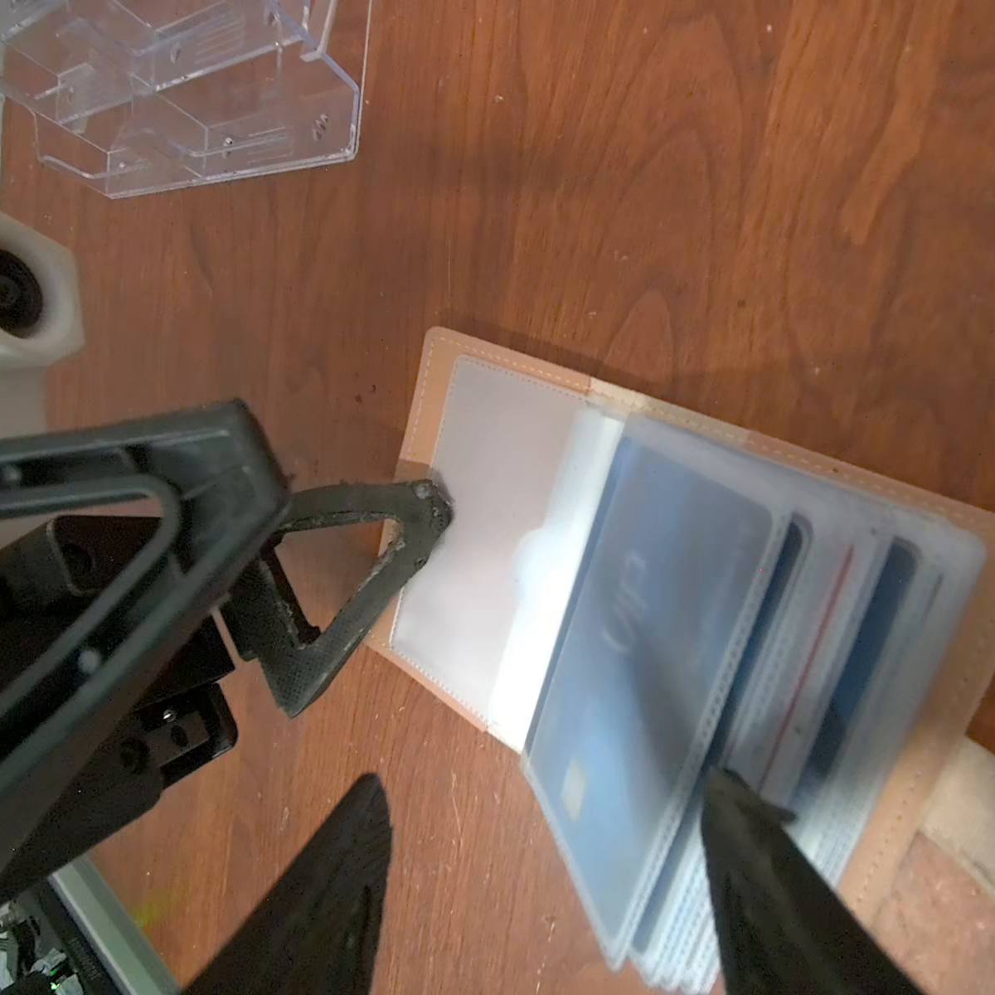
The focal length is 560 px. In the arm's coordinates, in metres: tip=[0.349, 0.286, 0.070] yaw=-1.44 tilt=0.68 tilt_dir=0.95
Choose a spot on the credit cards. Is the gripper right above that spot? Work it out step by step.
Credit cards: pixel (660, 618)
Going straight down, the gripper lands at: (619, 741)
Error right in the image ≈ 0.007 m
Error up in the image ≈ 0.025 m
Image right, in the arm's axes = (cos(yaw), sin(yaw)) = (cos(-1.44), sin(-1.44)) = (0.130, -0.991)
Image up, in the arm's axes = (-sin(yaw), cos(yaw)) = (0.991, 0.130)
Move = error right × image right + error up × image up = 0.007 × (0.130, -0.991) + 0.025 × (0.991, 0.130) = (0.026, -0.004) m
Goal = tip + move = (0.349, 0.286) + (0.026, -0.004) = (0.375, 0.282) m
Length of the move = √(0.026² + (-0.004)²) = 0.026 m
Lined up (within 0.02 m)? 0.026 ≥ 0.02, so no
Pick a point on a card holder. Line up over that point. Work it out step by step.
Card holder: pixel (504, 482)
Going straight down, the gripper lands at: (619, 741)
Error right in the image ≈ -0.050 m
Error up in the image ≈ 0.051 m
Image right, in the arm's axes = (cos(yaw), sin(yaw)) = (cos(-1.44), sin(-1.44)) = (0.130, -0.991)
Image up, in the arm's axes = (-sin(yaw), cos(yaw)) = (0.991, 0.130)
Move = error right × image right + error up × image up = -0.050 × (0.130, -0.991) + 0.051 × (0.991, 0.130) = (0.044, 0.056) m
Goal = tip + move = (0.349, 0.286) + (0.044, 0.056) = (0.393, 0.342) m
Length of the move = √(0.044² + 0.056²) = 0.071 m
Lined up before moving (within 0.02 m)? 0.071 ≥ 0.02, so no
